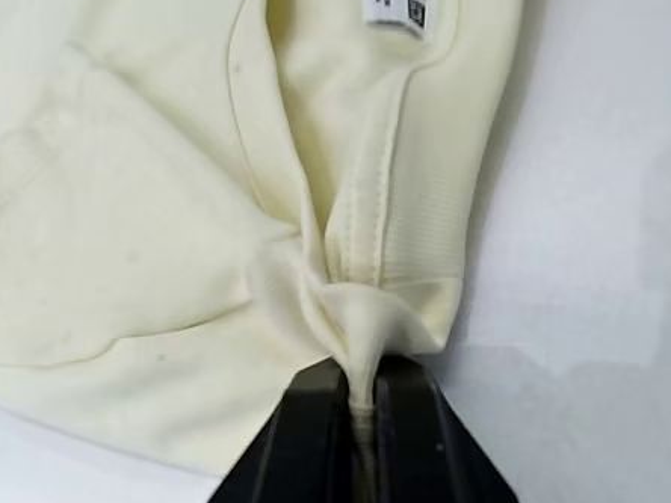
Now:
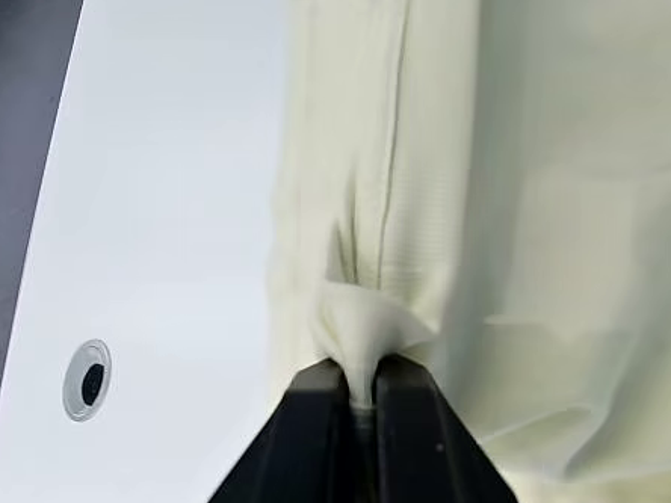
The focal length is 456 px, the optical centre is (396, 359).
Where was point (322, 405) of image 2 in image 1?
on the gripper
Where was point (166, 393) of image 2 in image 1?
out of view
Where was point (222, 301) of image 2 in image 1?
out of view
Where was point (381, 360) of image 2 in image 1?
on the gripper
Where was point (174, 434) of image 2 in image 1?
out of view
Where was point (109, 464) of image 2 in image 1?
out of view
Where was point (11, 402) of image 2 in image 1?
out of view
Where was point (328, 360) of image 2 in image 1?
on the gripper
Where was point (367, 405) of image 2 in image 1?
moved
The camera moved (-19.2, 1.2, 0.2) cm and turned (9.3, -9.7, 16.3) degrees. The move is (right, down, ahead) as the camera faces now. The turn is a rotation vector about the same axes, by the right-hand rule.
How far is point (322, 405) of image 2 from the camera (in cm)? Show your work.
In image 1: it moves with the camera, so can't triangulate
Depth ≈ 7.0 cm
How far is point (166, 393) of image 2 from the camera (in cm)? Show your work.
In image 1: out of view, so can't triangulate
Depth ≈ 30.6 cm
